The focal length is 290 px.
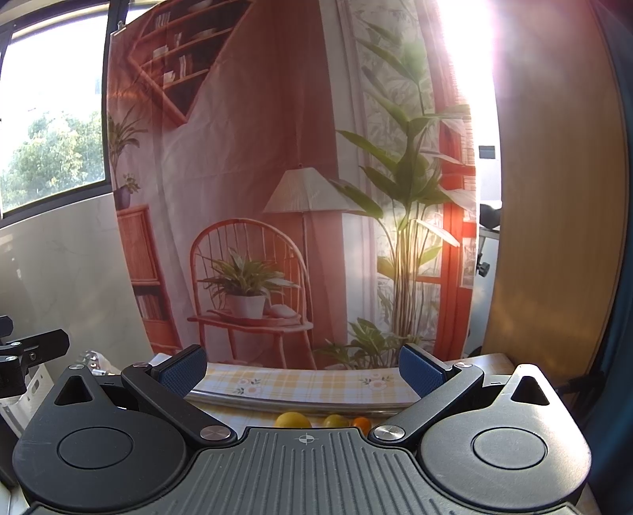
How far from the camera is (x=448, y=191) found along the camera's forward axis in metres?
0.71

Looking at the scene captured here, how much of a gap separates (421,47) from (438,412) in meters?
0.88

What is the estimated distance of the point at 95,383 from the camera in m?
0.07

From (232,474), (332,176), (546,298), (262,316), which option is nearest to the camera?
(232,474)

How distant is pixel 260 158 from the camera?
800 millimetres

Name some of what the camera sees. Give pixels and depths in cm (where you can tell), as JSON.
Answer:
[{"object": "smaller yellow-green fruit", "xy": [335, 420], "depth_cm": 46.1}, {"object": "lemon", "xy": [293, 419], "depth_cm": 46.4}, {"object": "small orange fruit", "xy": [361, 422]}]

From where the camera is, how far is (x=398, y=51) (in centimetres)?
60.1

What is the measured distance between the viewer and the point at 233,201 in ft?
2.84

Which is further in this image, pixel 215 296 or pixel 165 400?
pixel 215 296

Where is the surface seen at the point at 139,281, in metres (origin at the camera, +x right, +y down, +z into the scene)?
(-0.667, 0.014, 1.073)

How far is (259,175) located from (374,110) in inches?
14.71

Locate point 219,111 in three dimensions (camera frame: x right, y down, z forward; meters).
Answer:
(-0.255, -0.502, 0.773)

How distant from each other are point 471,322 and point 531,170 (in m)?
0.60

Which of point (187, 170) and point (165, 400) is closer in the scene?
point (165, 400)

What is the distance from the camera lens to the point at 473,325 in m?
0.91

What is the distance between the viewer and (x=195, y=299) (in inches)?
40.75

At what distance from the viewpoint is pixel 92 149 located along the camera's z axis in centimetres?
120.8

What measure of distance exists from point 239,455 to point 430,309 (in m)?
0.88
